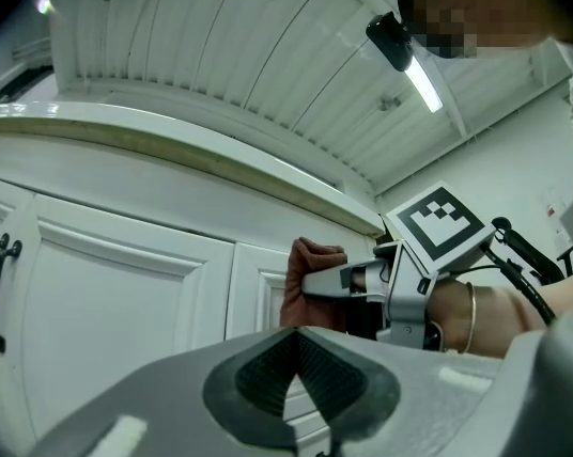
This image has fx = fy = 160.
From the spot at pixel x=227, y=321, how far is the spot at pixel x=158, y=159 (centimetres)? Number only.
23.3

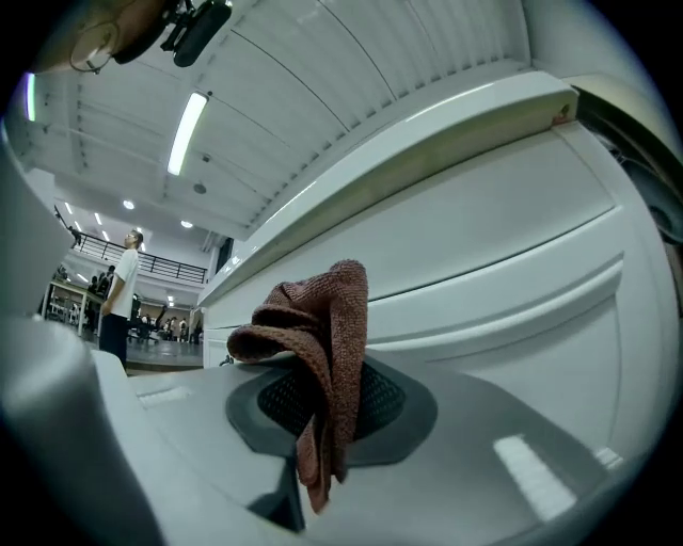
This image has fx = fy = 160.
From the spot at pixel x=330, y=282, how far is the spot at pixel x=388, y=342 (centimetres)? Number only.
7.1

